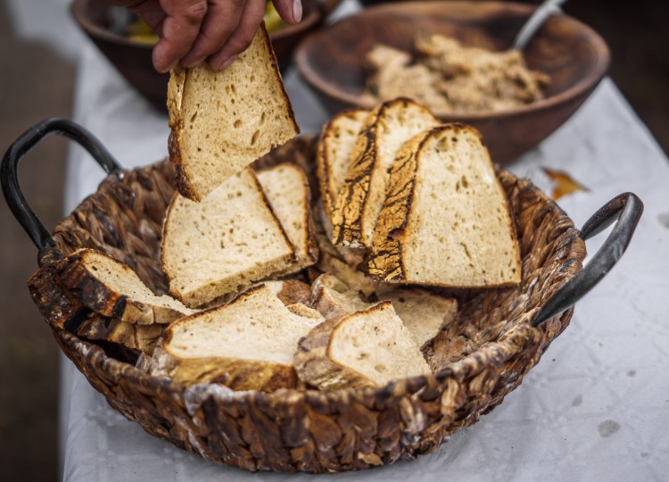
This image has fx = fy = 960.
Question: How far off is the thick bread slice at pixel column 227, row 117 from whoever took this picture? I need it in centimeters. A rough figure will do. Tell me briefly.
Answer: Somewhere near 67cm.

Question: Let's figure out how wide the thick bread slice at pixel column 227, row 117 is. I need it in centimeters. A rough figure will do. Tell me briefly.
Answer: Somewhere near 9cm.

